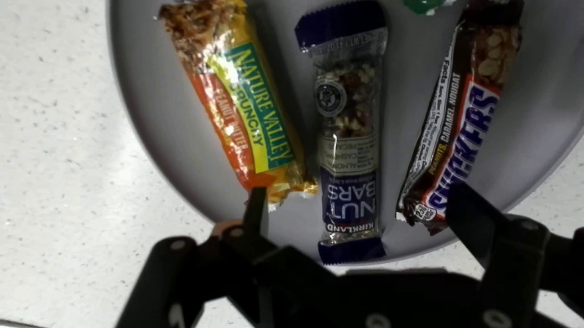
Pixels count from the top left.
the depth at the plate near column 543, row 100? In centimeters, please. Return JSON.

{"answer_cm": 19.8}

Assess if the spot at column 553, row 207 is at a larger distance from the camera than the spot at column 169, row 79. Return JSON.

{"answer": true}

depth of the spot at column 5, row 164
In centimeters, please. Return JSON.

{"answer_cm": 21.1}

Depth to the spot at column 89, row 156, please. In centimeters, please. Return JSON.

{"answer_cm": 21.0}

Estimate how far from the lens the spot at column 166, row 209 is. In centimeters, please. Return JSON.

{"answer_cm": 22.9}

